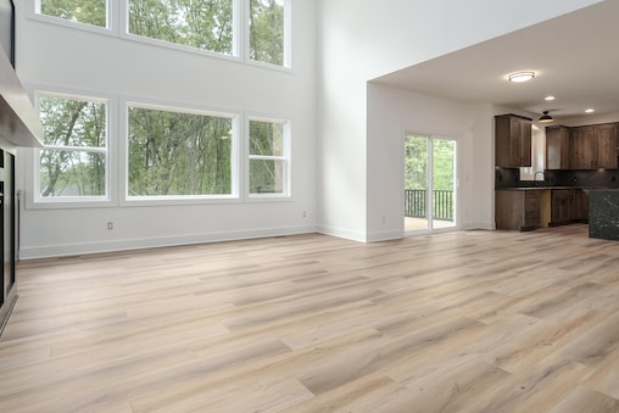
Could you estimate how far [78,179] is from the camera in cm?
485

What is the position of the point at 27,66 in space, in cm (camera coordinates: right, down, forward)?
(-349, -174, 435)

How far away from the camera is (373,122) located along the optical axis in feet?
19.2

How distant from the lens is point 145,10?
5268 millimetres

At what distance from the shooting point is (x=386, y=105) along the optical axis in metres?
6.03

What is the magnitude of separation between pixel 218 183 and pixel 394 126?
3.17m

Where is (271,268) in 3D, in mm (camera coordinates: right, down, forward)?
(-434, 698, 4111)

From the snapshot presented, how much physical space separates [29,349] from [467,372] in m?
2.50

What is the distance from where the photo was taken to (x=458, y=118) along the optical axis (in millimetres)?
7233

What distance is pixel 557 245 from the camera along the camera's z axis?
5650 millimetres

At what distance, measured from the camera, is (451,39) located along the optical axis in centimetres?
440

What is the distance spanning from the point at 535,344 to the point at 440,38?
383 cm

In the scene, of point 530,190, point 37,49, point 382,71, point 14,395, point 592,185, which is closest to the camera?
point 14,395

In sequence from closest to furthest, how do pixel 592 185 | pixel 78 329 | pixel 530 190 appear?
pixel 78 329, pixel 530 190, pixel 592 185

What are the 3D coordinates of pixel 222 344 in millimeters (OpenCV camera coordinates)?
(-534, 841, 2254)

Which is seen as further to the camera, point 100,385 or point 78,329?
point 78,329

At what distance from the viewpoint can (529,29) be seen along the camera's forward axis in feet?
12.3

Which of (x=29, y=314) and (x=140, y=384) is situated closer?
(x=140, y=384)

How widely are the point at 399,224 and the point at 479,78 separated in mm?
2731

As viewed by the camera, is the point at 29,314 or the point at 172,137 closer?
the point at 29,314

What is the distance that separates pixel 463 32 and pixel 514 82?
210 centimetres

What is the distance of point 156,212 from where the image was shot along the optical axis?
210 inches

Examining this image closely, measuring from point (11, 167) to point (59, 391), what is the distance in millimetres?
1936
